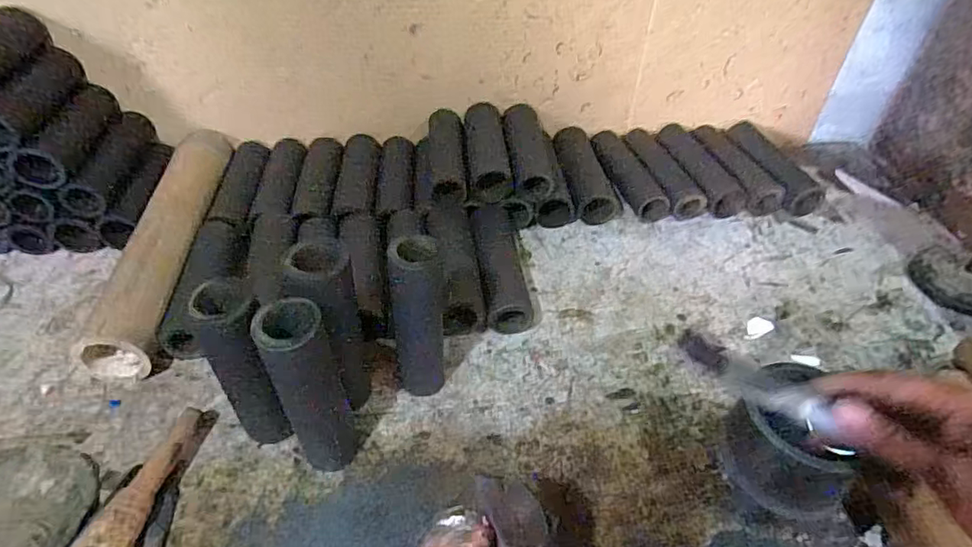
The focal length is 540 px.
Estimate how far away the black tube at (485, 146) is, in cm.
75.1
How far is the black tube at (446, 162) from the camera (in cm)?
74.6
